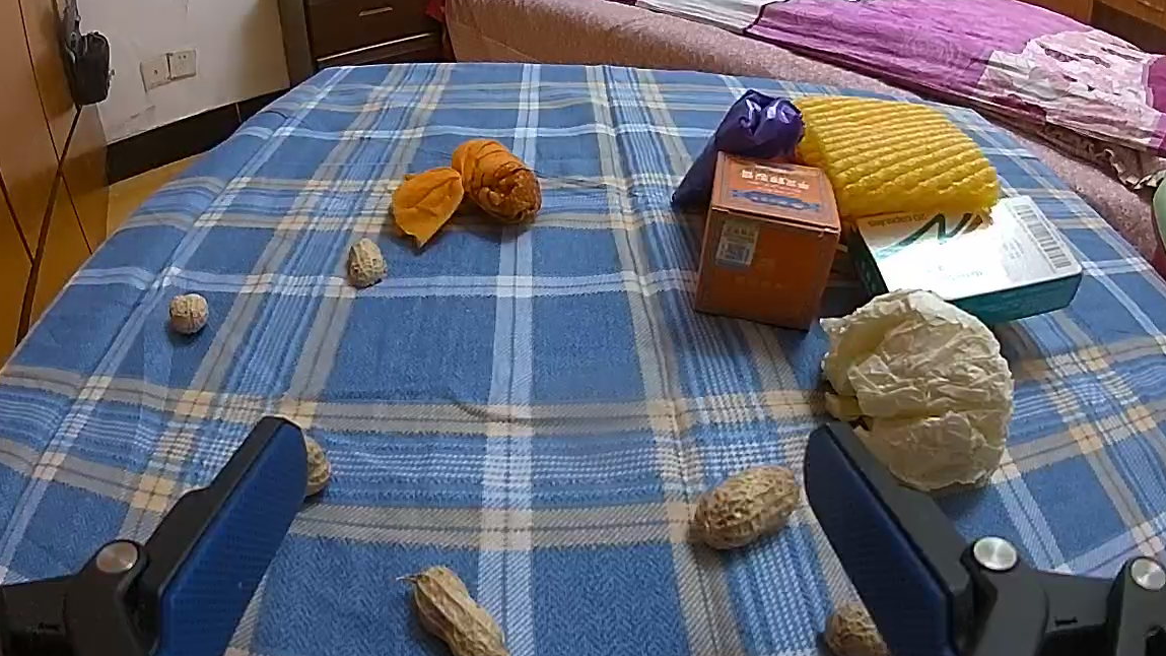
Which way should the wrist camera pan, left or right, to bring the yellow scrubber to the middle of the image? right
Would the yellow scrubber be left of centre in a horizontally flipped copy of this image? yes
